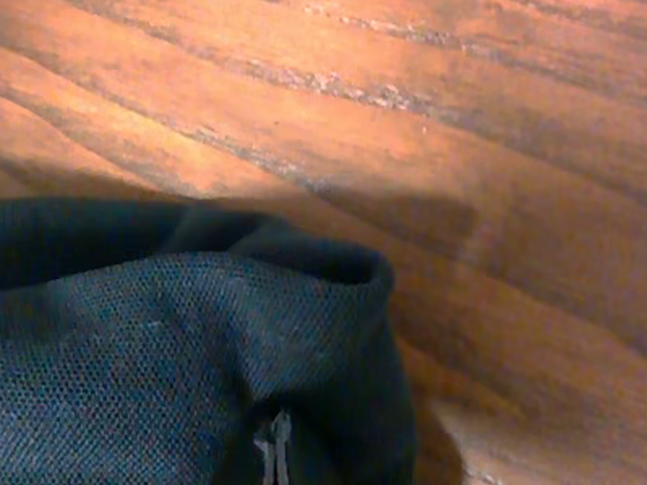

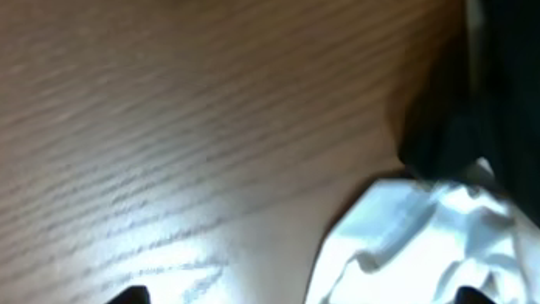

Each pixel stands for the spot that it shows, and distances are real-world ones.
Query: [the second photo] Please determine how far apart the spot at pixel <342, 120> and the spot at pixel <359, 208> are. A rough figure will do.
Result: I get 0.04 meters.
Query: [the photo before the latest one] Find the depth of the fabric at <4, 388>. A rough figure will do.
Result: 0.10 meters.
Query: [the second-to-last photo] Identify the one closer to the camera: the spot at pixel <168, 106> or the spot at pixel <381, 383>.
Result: Going with the spot at pixel <381, 383>.
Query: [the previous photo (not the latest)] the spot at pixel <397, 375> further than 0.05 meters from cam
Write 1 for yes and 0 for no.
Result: 1
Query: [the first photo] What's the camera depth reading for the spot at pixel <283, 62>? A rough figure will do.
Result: Approximately 0.12 meters.
